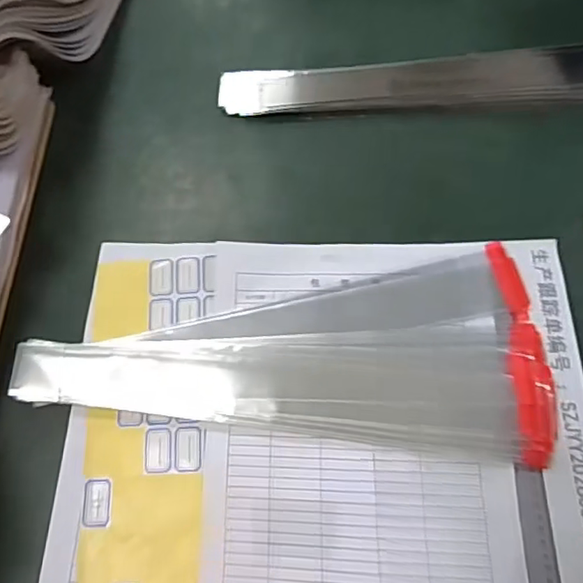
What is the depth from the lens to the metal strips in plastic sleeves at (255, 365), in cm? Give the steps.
Edge pixels: (16, 348), (557, 419)
Actual size parallel to the image plane ≈ 39.8 cm
Size in pixels = √((557 − 16)² + (419 − 348)²) = 546 px
Focal length ≈ 560 px
Distance = focal length × actual size / size in pixels = 560 × 39.8 / 546 = 40.8 cm
